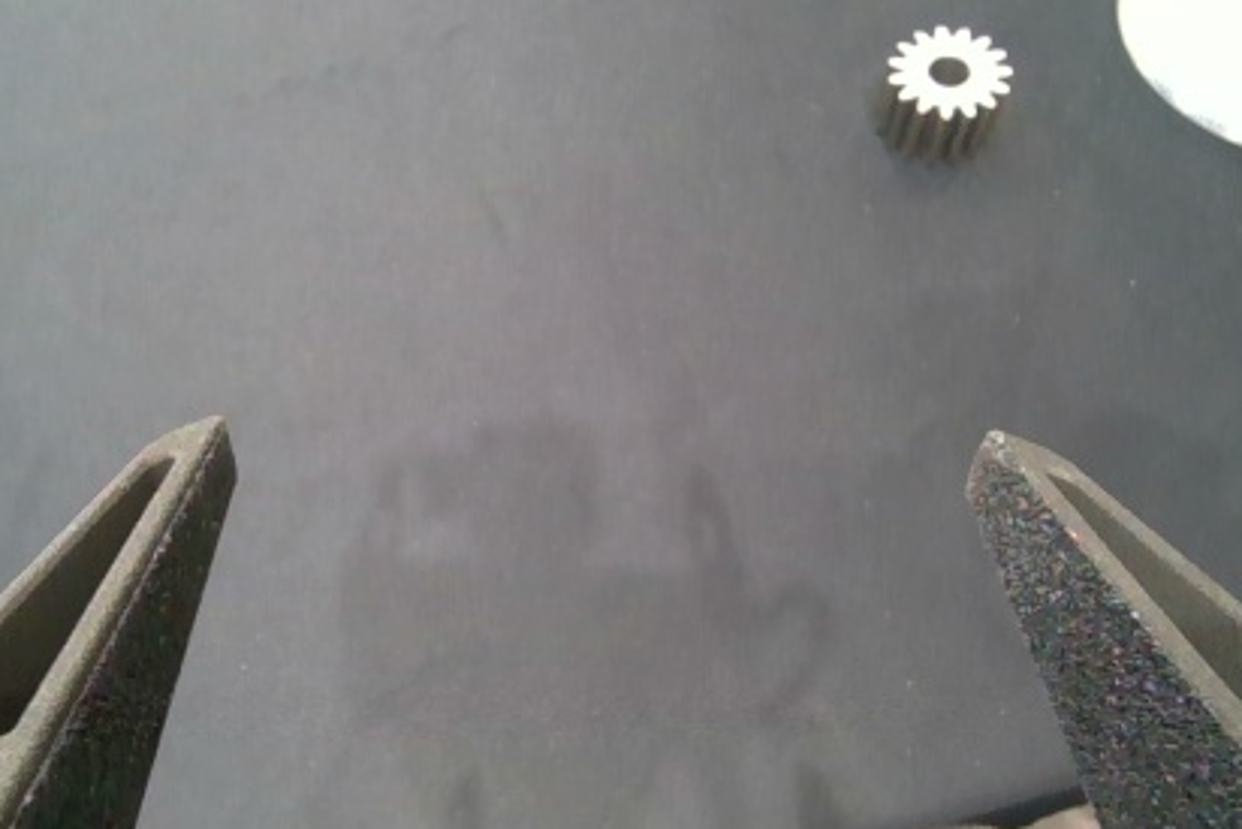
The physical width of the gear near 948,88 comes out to 40mm.
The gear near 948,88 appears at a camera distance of 346mm.
